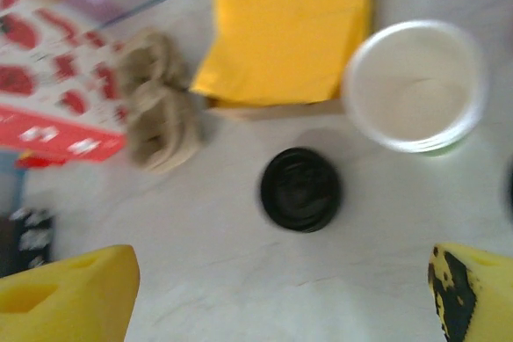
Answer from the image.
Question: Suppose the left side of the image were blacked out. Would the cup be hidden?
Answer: no

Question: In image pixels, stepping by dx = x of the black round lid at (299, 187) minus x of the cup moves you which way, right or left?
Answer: left

